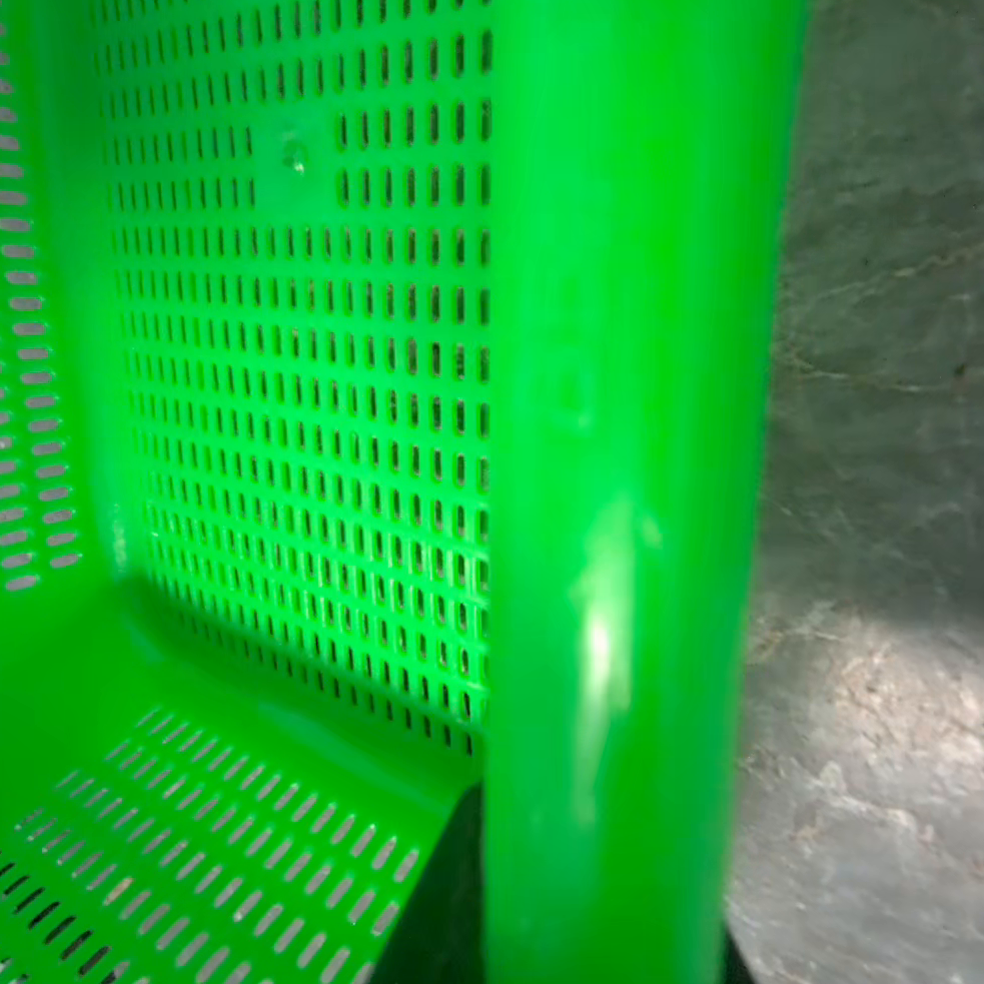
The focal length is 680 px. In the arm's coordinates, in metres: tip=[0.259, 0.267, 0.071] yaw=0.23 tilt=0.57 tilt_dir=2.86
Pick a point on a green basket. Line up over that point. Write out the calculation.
Green basket: pixel (116, 271)
Spot straight below the gripper: (680, 645)
Error right in the image: about -0.177 m
Error up in the image: about 0.074 m
Image right, in the arm's axes = (cos(yaw), sin(yaw)) = (cos(0.23), sin(0.23)) = (0.974, 0.228)
Image up, in the arm's axes = (-sin(yaw), cos(yaw)) = (-0.228, 0.974)
Move = error right * image right + error up * image up = -0.177 * (0.974, 0.228) + 0.074 * (-0.228, 0.974) = (-0.189, 0.032) m
Goal = tip + move = (0.259, 0.267) + (-0.189, 0.032) = (0.070, 0.299) m
Length of the move = sqrt((-0.189)^2 + 0.032^2) = 0.192 m
Already lined up (within 0.02 m)? 0.192 >= 0.02, so no
